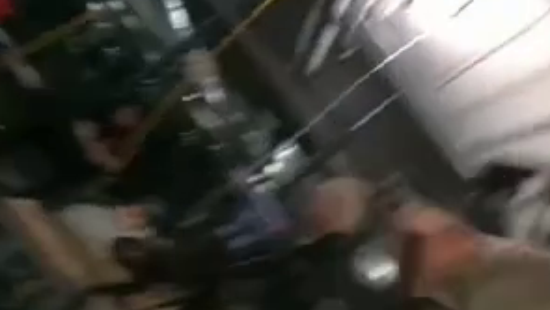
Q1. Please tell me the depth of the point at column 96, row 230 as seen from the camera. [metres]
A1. approx. 2.21 meters

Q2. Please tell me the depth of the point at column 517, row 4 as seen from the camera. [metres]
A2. approx. 3.13 meters

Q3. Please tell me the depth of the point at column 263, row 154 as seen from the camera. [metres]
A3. approx. 4.57 meters

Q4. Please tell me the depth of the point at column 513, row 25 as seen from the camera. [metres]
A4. approx. 3.25 meters

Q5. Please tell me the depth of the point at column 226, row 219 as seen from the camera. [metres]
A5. approx. 3.55 meters

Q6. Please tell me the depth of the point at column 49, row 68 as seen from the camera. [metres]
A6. approx. 4.85 meters

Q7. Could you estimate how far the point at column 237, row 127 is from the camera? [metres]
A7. approx. 4.62 meters

